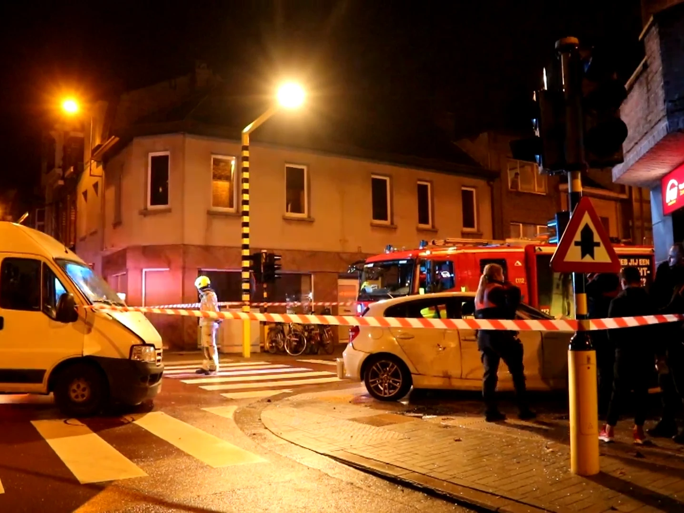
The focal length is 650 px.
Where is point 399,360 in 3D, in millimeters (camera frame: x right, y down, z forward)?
(801, 1449, 9020)

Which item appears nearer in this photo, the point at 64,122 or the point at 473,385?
the point at 473,385

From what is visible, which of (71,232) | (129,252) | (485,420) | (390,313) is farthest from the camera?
(71,232)

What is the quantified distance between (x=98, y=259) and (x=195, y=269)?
19.0ft

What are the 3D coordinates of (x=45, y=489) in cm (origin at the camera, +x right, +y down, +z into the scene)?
(-230, 181, 501)

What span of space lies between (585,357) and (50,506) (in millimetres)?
4199

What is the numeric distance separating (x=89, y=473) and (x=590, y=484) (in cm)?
406

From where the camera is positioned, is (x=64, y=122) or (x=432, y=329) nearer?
(x=432, y=329)

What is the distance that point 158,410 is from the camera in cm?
851

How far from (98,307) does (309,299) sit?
13.0 m

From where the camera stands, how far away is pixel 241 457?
6097 millimetres

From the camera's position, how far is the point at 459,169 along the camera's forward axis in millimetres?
26087

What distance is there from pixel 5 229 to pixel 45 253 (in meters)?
0.64

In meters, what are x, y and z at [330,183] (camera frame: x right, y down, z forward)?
(-0.41, -2.58, 22.95)

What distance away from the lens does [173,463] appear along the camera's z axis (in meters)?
5.85

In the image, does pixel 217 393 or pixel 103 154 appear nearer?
pixel 217 393

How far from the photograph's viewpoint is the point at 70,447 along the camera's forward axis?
6.35 meters

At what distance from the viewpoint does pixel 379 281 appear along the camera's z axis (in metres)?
15.4

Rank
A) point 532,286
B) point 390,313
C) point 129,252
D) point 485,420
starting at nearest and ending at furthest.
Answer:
point 485,420, point 390,313, point 532,286, point 129,252

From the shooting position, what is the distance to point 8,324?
790 cm

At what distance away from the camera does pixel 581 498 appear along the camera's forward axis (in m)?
4.68

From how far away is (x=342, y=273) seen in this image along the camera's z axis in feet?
75.0

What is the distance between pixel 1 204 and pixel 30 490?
146 feet
